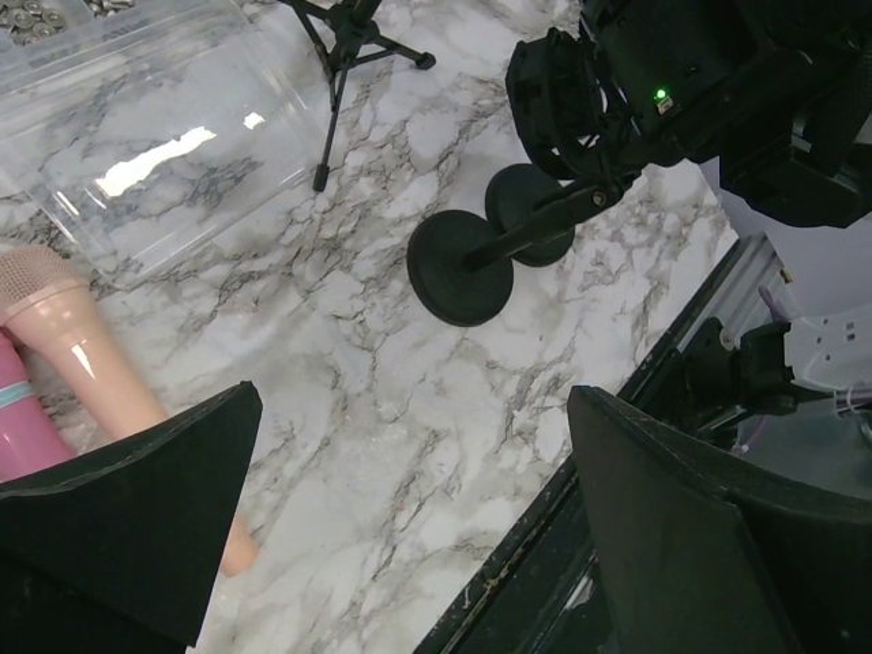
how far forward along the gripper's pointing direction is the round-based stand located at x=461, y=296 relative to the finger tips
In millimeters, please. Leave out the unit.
248
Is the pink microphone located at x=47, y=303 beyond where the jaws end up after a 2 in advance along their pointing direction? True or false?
true
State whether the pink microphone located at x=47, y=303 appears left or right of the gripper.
left
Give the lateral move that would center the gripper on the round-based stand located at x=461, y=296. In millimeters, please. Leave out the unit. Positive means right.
26
